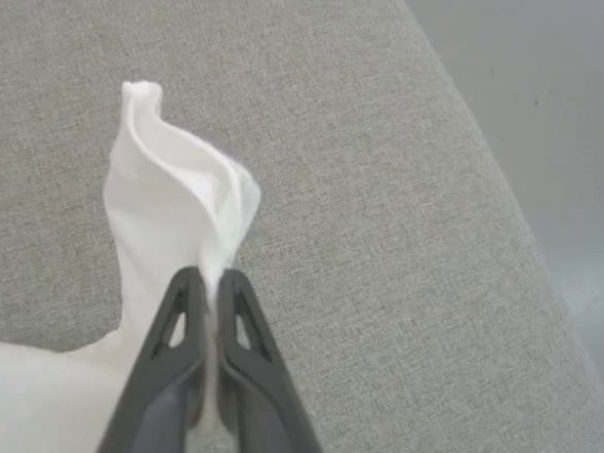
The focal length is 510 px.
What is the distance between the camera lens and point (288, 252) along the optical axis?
0.733 feet

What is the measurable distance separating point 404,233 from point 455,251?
0.074ft

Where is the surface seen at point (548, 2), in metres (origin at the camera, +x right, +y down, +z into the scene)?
(0.351, -0.327, 0.824)

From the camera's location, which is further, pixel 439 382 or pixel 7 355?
pixel 439 382

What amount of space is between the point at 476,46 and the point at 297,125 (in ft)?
1.981

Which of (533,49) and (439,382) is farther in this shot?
(533,49)

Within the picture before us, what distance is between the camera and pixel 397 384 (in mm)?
215

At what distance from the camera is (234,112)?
24.0 cm

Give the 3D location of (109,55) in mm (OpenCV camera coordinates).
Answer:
(-94, -85, 238)

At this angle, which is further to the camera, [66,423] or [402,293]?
[402,293]

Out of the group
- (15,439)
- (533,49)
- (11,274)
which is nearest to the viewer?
(15,439)

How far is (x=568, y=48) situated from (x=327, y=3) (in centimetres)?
63.5

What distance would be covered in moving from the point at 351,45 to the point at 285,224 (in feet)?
0.351

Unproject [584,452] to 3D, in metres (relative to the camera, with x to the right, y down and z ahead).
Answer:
(0.109, 0.089, 0.223)

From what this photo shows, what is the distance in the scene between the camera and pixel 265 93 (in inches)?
9.78

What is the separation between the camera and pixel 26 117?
0.216m

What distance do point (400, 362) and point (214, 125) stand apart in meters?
0.131

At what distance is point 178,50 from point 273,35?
50 millimetres

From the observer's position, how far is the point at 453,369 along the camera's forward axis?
0.725 ft

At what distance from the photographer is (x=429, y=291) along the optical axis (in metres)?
0.229

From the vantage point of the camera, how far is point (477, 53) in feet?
2.491

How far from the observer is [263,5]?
0.889ft

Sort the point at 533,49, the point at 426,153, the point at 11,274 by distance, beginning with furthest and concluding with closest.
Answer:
the point at 533,49 → the point at 426,153 → the point at 11,274
